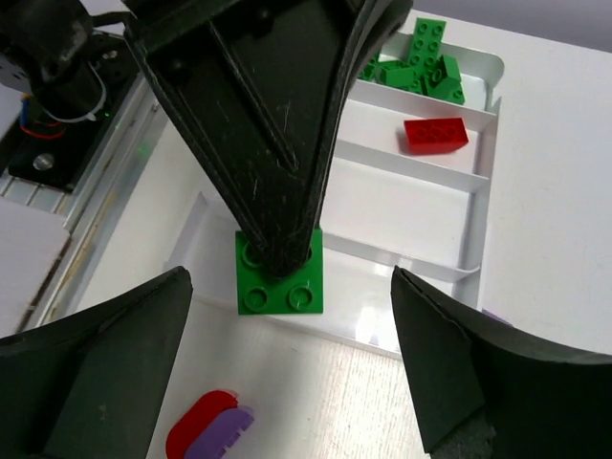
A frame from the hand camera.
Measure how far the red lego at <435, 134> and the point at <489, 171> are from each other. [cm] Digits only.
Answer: 6.7
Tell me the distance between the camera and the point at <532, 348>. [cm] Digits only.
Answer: 7.3
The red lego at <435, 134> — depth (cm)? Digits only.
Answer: 39.4
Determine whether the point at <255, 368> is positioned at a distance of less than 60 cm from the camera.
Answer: Yes
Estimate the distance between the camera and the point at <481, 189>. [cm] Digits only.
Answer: 37.2
